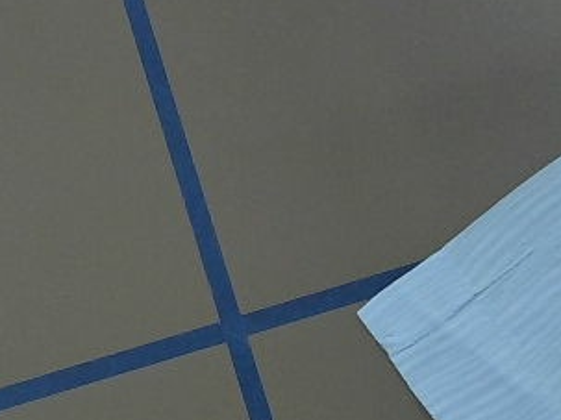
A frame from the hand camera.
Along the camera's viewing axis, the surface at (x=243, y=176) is 40.8 cm out.
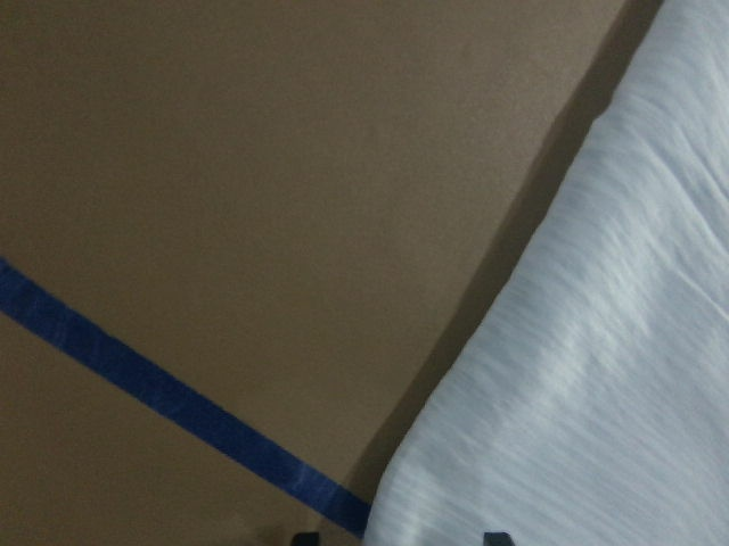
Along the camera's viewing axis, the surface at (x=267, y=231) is 14.4 cm out.
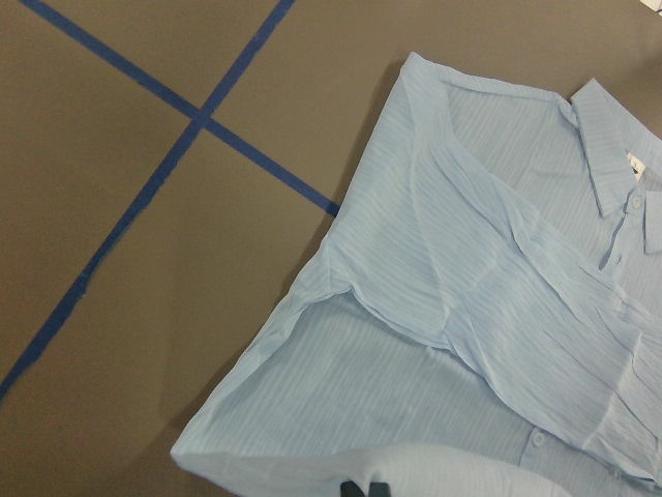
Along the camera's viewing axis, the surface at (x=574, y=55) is 48.8 cm out.
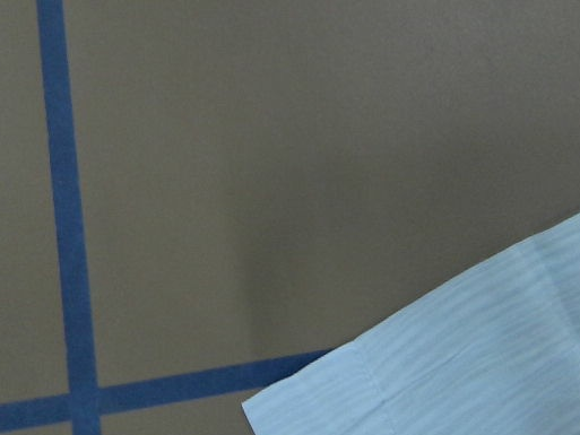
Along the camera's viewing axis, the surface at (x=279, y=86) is 21.6 cm out.
